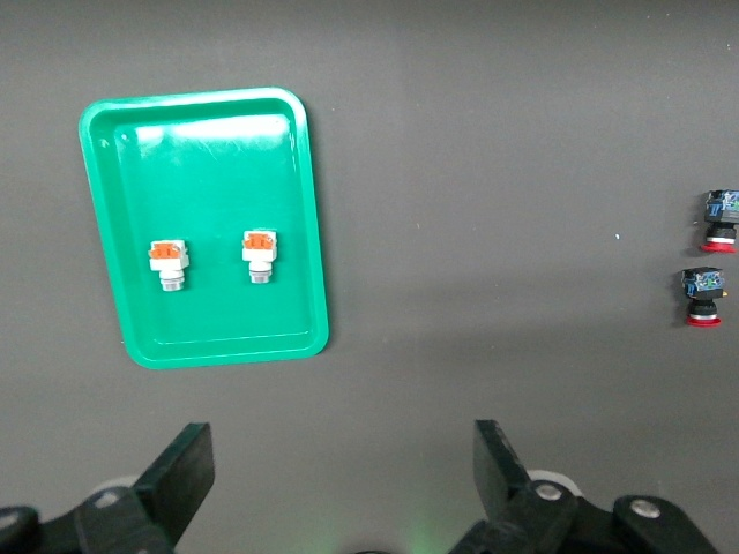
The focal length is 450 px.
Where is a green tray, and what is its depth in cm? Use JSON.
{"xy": [203, 167], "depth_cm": 55.2}
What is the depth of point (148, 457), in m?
0.644
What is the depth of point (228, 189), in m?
0.559
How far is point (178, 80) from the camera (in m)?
0.528
